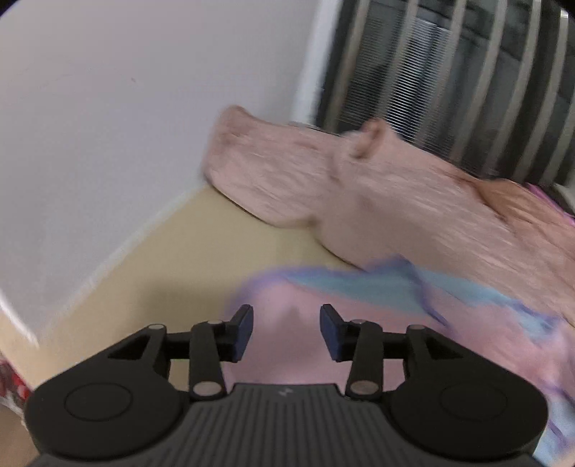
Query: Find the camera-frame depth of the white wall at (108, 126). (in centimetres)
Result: 17.3 centimetres
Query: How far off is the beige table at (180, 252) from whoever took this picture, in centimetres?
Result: 26.7 centimetres
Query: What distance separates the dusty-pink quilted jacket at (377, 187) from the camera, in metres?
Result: 0.467 metres
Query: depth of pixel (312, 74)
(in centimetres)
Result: 73.3 centimetres
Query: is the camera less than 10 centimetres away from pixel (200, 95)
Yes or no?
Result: no
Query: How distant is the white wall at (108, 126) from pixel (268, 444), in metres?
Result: 0.239 metres
